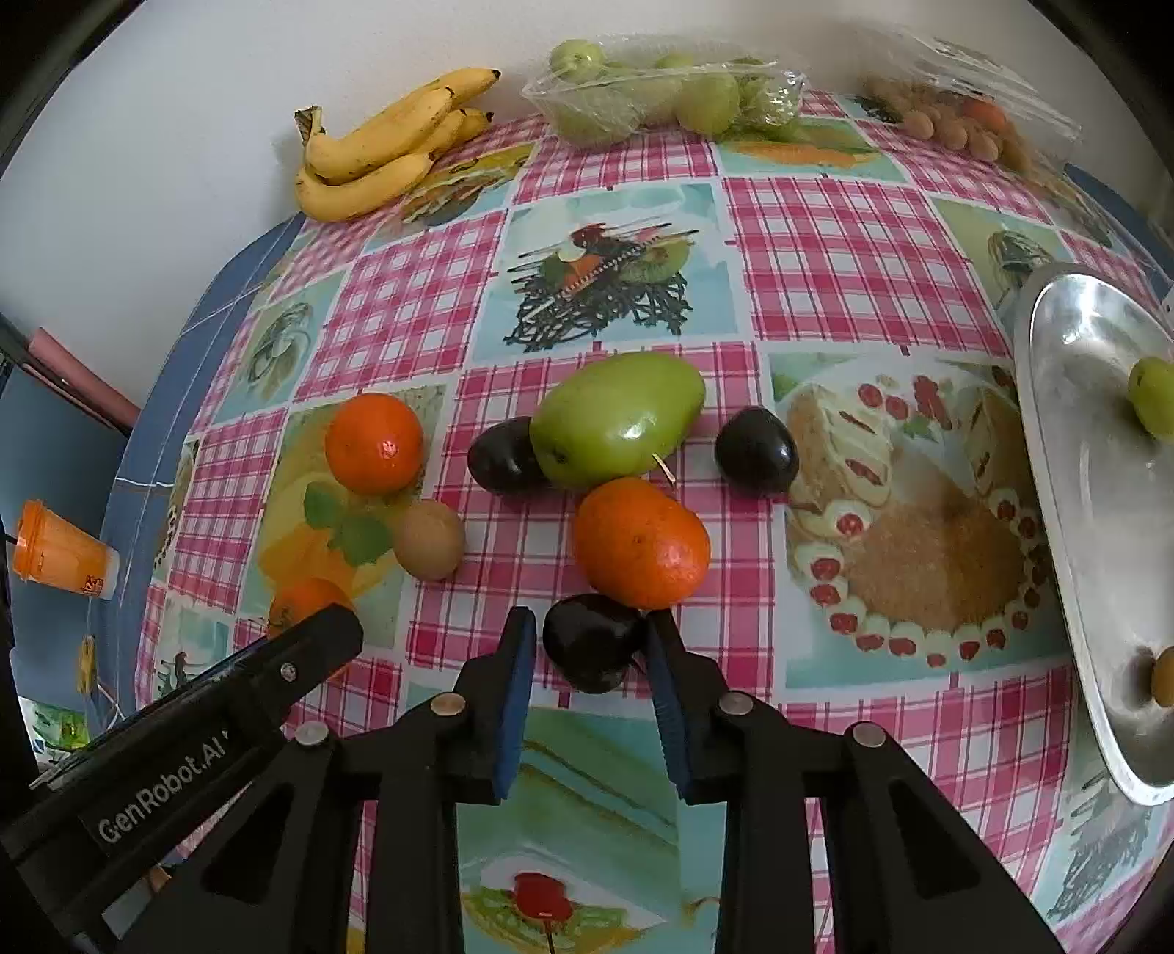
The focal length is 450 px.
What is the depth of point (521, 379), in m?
0.177
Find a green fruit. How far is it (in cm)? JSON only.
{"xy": [633, 405], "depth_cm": 12.0}
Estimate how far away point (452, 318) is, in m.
0.205
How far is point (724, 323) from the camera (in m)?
0.160
